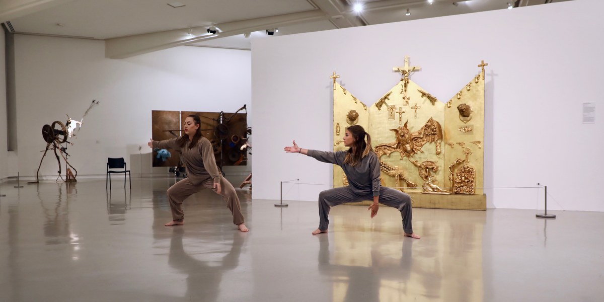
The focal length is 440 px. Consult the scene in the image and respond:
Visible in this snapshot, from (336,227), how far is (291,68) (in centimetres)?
374

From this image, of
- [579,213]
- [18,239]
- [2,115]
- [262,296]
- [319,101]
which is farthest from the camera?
[2,115]

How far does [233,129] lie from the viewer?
1476 centimetres

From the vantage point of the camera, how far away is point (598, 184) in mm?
6551

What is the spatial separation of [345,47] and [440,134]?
2.27 meters

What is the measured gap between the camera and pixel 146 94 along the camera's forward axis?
46.9 ft

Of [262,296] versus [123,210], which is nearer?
[262,296]

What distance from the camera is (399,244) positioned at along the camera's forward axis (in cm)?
439

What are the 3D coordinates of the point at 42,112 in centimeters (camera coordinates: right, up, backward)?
(-781, 116, -1331)

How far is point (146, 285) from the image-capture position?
10.1 feet

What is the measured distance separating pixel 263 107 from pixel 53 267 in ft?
17.2

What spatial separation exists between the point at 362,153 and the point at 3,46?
486 inches

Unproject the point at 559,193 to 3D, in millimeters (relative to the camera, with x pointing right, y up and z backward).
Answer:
(3909, -644, -6699)

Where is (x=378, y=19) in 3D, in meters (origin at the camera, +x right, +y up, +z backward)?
(1.98, 3.39, -11.42)

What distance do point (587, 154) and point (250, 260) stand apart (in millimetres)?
5564

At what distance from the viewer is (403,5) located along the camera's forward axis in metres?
10.3

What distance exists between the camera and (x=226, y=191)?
5156 mm

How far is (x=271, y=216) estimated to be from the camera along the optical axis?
6.19m

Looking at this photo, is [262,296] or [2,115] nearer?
[262,296]

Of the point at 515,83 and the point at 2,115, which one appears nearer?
the point at 515,83

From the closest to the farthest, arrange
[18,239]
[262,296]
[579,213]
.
1. [262,296]
2. [18,239]
3. [579,213]

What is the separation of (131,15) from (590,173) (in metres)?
10.6

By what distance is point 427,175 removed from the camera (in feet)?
23.0
